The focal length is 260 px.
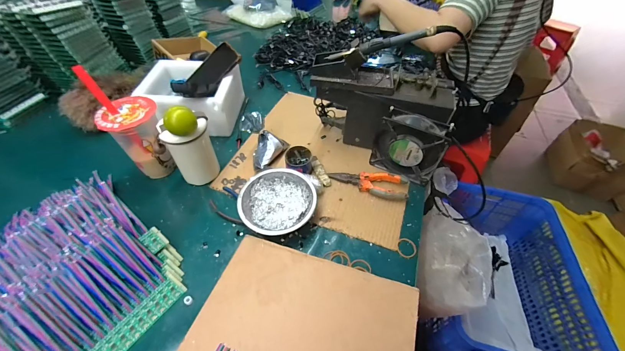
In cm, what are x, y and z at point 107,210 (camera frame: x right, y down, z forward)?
(-29.3, 5.0, 37.8)

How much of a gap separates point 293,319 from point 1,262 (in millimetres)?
366

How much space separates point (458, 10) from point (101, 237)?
2.733 feet

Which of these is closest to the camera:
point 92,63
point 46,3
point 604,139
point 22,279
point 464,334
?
point 22,279

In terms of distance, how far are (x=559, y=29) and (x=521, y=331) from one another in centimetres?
220.9

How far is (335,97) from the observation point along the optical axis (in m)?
0.495

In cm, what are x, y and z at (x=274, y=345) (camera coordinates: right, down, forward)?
(-4.4, 19.7, 30.6)

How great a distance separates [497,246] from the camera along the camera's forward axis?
46.57 inches

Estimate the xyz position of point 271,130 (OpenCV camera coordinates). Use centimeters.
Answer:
(-9.4, -10.3, 60.7)

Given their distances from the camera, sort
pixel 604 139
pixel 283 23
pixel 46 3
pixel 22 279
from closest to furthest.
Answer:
1. pixel 22 279
2. pixel 46 3
3. pixel 283 23
4. pixel 604 139

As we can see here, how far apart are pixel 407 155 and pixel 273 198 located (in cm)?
25.3

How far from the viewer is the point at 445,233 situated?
59.2 centimetres

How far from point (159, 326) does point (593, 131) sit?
6.588 ft

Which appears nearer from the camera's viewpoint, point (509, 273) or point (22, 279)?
point (22, 279)

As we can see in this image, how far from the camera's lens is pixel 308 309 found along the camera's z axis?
334 millimetres

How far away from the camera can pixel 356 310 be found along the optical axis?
0.334 meters

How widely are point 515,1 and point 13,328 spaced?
3.535 ft

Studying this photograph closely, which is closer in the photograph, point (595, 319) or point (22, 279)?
point (22, 279)

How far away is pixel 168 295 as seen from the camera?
0.369m

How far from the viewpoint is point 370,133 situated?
21.36 inches

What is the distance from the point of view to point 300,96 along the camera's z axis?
695 mm

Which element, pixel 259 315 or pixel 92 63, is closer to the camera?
pixel 259 315

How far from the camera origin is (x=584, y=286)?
822 millimetres
